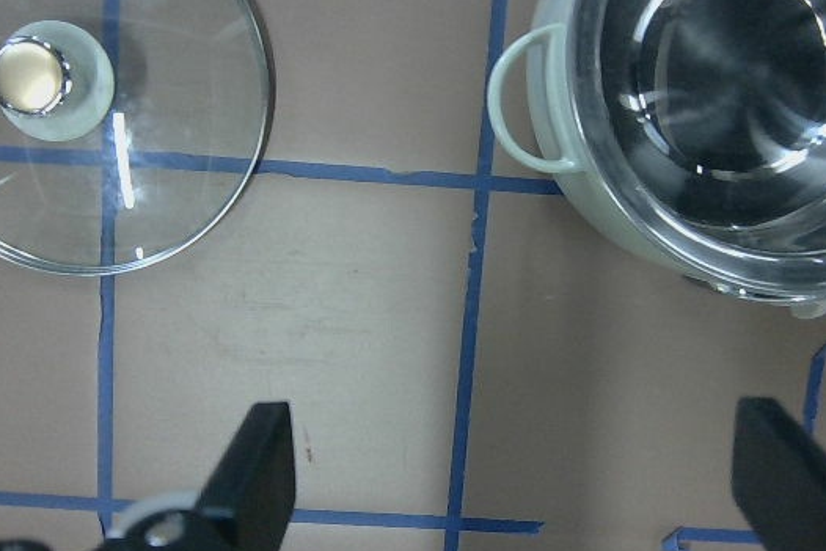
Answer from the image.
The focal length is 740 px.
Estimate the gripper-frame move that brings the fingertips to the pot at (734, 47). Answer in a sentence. Getting the fingertips onto the pot requires moving 141 millimeters right, 93 millimeters up and 293 millimeters forward.
